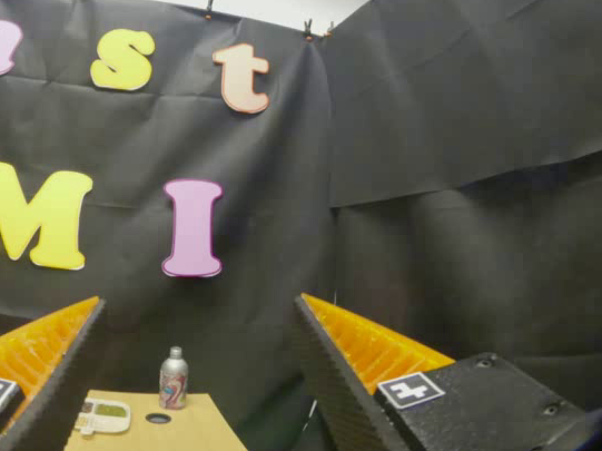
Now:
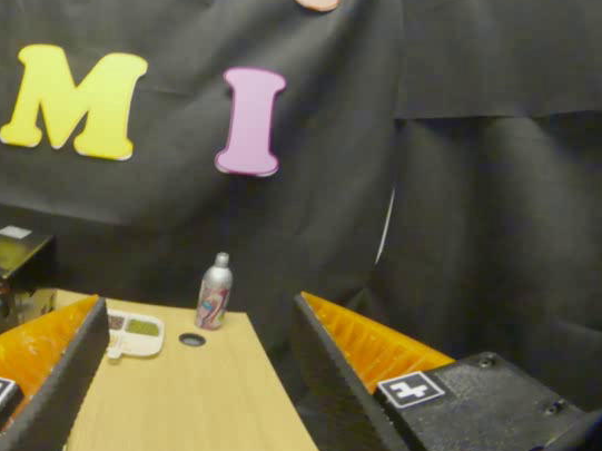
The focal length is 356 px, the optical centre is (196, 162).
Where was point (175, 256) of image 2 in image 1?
[131, 353]
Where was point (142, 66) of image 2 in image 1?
[88, 183]
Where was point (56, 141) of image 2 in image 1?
[13, 253]
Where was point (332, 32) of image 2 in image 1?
[263, 133]
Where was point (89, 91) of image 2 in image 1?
[40, 207]
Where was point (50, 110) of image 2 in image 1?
[5, 225]
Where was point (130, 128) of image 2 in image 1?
[81, 241]
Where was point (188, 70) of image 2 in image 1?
[131, 184]
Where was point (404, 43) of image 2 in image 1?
[333, 132]
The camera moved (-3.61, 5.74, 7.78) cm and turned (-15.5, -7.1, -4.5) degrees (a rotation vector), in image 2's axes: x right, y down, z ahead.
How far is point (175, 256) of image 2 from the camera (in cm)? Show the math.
Match in image 1: (131, 353)
Lens distortion: too large to triangulate
Estimated depth ≈ 87.5 cm
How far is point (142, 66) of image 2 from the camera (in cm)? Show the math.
Match in image 1: (88, 183)
Lens distortion: too large to triangulate
Estimated depth ≈ 86.1 cm
